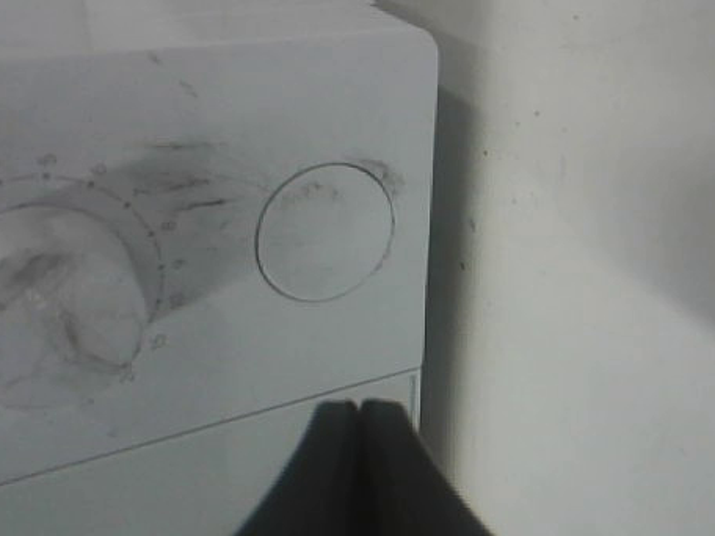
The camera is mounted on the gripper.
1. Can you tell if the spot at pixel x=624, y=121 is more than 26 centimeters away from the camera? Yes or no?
no
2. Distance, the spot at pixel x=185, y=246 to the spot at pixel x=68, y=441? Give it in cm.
5.3 centimeters
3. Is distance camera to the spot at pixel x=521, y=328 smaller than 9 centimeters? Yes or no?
no
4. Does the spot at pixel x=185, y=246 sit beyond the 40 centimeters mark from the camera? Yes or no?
no
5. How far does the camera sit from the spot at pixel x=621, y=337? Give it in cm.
16.6 centimeters
